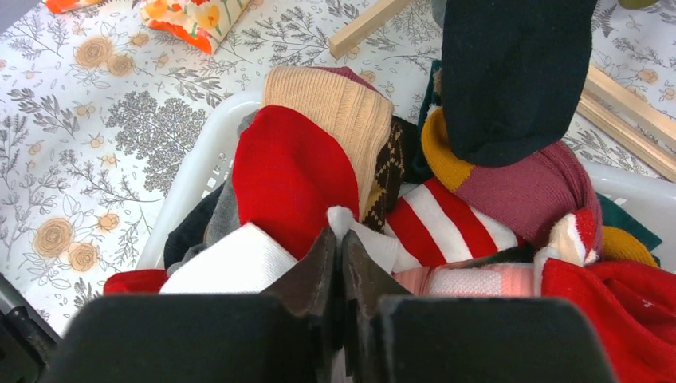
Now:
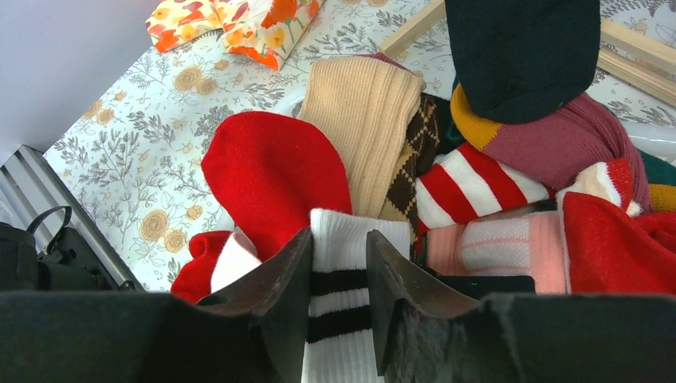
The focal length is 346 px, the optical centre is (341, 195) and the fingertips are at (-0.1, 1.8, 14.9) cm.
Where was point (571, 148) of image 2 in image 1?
[540, 194]
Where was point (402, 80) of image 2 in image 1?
[372, 105]
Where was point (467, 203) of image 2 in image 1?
[436, 248]
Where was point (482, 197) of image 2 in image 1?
[453, 244]
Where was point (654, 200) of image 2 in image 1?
[604, 243]
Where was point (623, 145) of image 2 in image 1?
[587, 193]
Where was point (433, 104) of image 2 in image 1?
[399, 129]
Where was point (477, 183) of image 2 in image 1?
[448, 229]
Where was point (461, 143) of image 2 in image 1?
[428, 177]
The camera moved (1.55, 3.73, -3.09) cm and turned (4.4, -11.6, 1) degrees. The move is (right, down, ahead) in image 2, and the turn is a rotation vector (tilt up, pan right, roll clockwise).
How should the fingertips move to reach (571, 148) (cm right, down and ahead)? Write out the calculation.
In image 1: (540, 194)
Lens distortion: small
Corrected for the turn = (540, 194) rotated by (-4.4, 11.6, -1) degrees = (648, 218)
Shift in x = 648 - 571 = 77 px
Pixels from centre = 648 - 341 = 307 px
Depth = (focal length * move right - pixels from centre * move ahead) / shift = (346 * 1.55 - 307 * (-3.09)) / 77 = (536.3 - (-948.63)) / 77 = 1484.93 / 77 = 19.3 cm
Right of the camera = (x - centre x) * depth / focal length = (571 - 341) * 19.3 / 346 = 12.8 cm
Down from the camera = (y - centre y) * depth / focal length = (148 - 195) * 19.3 / 346 = -2.6 cm
From the fingertips = (right, down, depth) - fingertips = (12.8, -2.6, 19.3) - (-0.1, 1.8, 14.9) = (12.9, -4.4, 4.4) cm
Between the fingers? no
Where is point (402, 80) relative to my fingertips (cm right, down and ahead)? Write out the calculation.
In image 1: (372, 105)
Lens distortion: small
Corrected for the turn = (372, 105) rotated by (-4.4, 11.6, -1) degrees = (442, 129)
Shift in y = 129 - 80 = 49 px
Pixels from centre = 129 - 195 = -66 px
Depth = (focal length * move down - pixels from centre * move ahead) / shift = (346 * 3.73 - (-66) * (-3.09)) / 49 = (1290.58 - 203.94) / 49 = 1086.64 / 49 = 22.2 cm
Right of the camera = (x - centre x) * depth / focal length = (402 - 341) * 22.2 / 346 = 3.9 cm
Down from the camera = (y - centre y) * depth / focal length = (80 - 195) * 22.2 / 346 = -7.4 cm
From the fingertips = (right, down, depth) - fingertips = (3.9, -7.4, 22.2) - (-0.1, 1.8, 14.9) = (4.0, -9.2, 7.3) cm
Between the fingers? no
